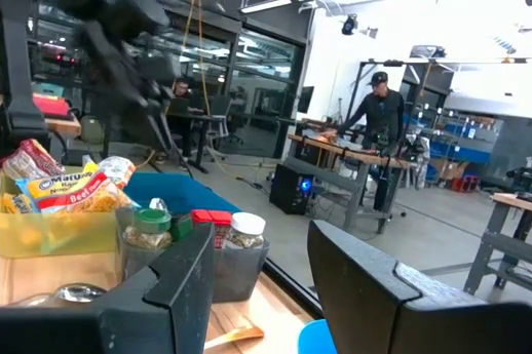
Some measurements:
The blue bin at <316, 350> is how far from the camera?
Seen from the camera, the blue bin at <316, 350> lies at a depth of 34.5 centimeters.
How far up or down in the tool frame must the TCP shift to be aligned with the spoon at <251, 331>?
The gripper's vertical error to the spoon at <251, 331>, expressed in its own frame, is 24.2 centimeters down.
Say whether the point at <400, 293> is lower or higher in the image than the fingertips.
The point at <400, 293> is lower in the image.
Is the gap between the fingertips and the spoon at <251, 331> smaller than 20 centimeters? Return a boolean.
False
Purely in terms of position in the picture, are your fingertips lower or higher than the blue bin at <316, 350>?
The fingertips are higher in the picture.
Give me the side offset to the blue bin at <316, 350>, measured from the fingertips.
Taken left-right from the claw, the blue bin at <316, 350> is located 7.2 centimeters to the right.
